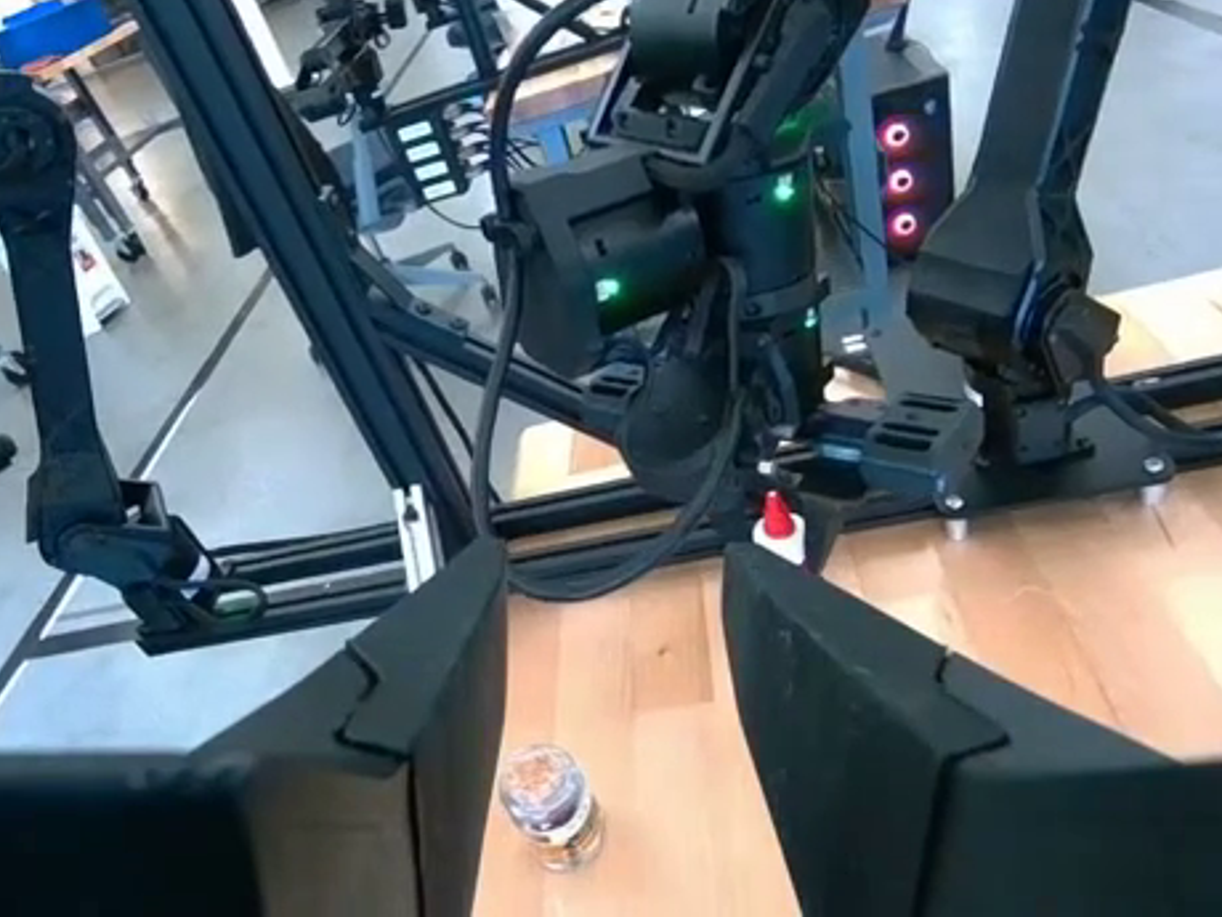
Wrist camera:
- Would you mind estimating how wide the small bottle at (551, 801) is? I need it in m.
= 0.04
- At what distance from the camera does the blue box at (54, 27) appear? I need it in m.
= 4.25
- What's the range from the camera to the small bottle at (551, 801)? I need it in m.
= 0.41
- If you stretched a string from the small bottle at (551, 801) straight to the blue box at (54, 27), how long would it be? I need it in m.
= 5.05
